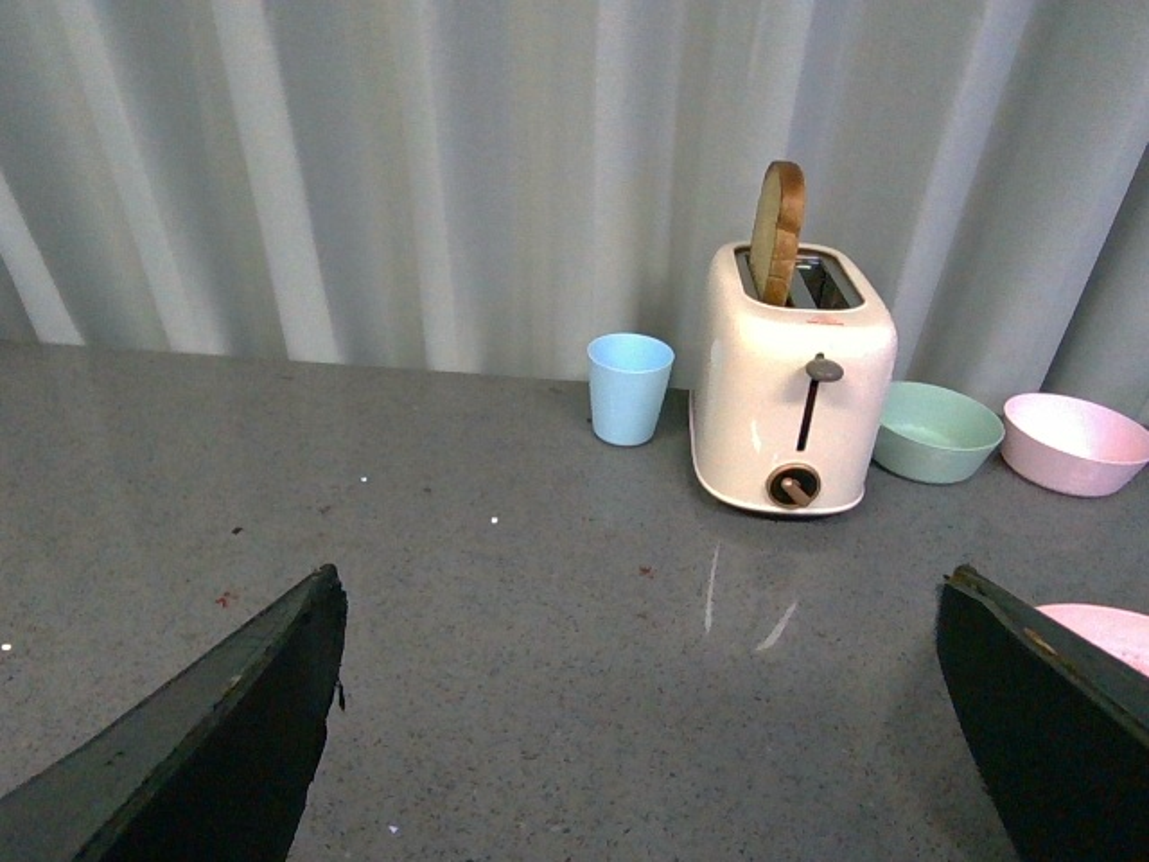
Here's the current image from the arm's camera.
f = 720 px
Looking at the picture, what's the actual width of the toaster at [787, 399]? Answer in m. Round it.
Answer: Approx. 0.13m.
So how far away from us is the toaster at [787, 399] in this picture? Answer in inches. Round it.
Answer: Approx. 20in.
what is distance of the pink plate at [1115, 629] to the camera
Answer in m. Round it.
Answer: Approx. 0.44m.
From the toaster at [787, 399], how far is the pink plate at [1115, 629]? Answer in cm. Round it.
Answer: Approx. 25cm.
